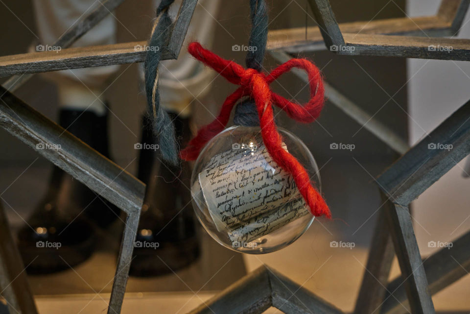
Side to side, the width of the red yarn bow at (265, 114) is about 4 in.
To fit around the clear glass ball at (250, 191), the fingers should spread 3 in.
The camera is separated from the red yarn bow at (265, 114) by 14 in.
